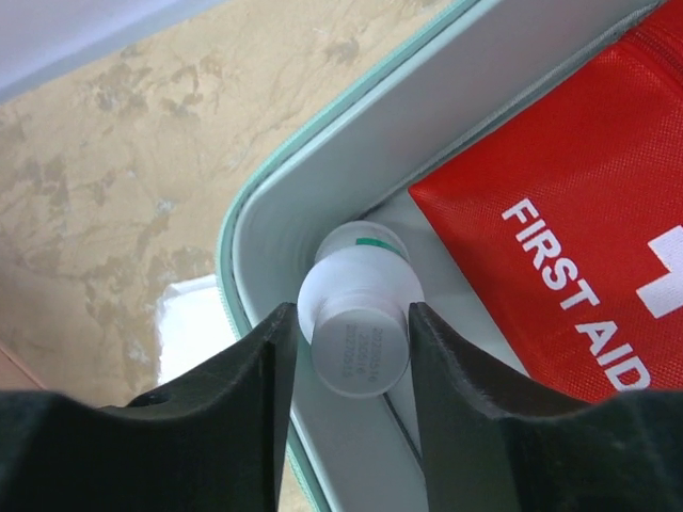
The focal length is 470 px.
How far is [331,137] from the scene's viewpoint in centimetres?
17.4

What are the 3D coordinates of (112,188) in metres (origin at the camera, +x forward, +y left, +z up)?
(0.354, 0.172, 0.051)

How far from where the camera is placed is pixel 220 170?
305 millimetres

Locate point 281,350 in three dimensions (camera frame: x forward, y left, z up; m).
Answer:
(0.111, 0.014, -0.022)

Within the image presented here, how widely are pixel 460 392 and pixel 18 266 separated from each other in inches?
17.11

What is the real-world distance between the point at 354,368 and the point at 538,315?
0.086 metres

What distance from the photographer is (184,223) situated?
1.029 ft

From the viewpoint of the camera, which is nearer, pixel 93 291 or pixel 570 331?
pixel 570 331

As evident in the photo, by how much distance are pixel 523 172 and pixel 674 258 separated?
0.063 meters

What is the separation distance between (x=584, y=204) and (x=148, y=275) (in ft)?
0.893

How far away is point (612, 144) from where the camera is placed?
172 mm

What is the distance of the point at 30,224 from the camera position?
397mm

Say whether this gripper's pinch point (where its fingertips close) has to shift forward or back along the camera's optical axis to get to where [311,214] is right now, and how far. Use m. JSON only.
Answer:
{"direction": "forward", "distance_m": 0.065}

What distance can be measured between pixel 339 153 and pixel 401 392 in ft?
0.378

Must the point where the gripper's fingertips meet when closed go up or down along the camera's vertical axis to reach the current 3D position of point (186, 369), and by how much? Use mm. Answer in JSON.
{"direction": "down", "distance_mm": 48}

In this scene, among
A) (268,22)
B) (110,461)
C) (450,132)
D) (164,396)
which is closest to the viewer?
(110,461)

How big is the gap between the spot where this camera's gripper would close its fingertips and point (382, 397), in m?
0.088

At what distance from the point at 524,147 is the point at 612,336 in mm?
82

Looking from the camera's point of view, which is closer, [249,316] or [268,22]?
[249,316]

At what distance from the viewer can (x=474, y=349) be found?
0.101 metres

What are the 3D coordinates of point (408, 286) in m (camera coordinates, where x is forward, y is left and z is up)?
(0.150, -0.022, -0.010)

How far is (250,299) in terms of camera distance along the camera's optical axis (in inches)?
7.02

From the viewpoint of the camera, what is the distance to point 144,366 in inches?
12.30

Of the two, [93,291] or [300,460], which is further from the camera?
[93,291]

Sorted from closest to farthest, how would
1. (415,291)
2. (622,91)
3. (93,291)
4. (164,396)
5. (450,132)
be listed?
(164,396) → (415,291) → (622,91) → (450,132) → (93,291)

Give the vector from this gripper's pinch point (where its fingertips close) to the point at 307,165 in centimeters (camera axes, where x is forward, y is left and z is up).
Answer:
(3.3, 1.7, 5.3)

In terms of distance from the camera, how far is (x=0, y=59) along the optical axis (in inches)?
17.70
